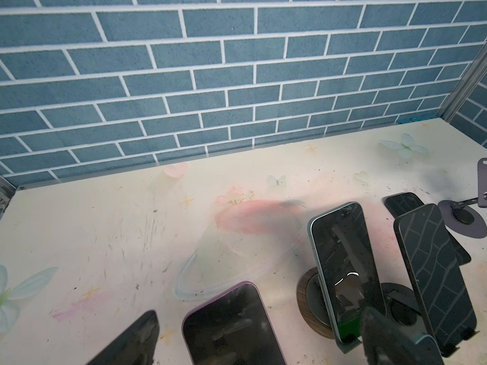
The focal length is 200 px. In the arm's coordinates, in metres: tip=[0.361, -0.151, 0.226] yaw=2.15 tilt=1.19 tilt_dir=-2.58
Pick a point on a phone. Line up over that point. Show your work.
Phone: pixel (228, 332)
Spot straight below the gripper: (250, 353)
Error right in the picture ≈ -0.020 m
Error up in the picture ≈ 0.013 m
Picture right, in the arm's axes = (cos(yaw), sin(yaw)) = (cos(2.15), sin(2.15)) = (-0.547, 0.837)
Picture up, in the arm's axes = (-sin(yaw), cos(yaw)) = (-0.837, -0.547)
Move = error right * picture right + error up * picture up = -0.020 * (-0.547, 0.837) + 0.013 * (-0.837, -0.547) = (0.000, -0.024) m
New position = tip + move = (0.361, -0.151) + (0.000, -0.024) = (0.361, -0.175) m
Distance to move = sqrt(0.000^2 + (-0.024)^2) = 0.024 m
Lined up before the move (within 0.02 m)? 0.024 >= 0.02, so no
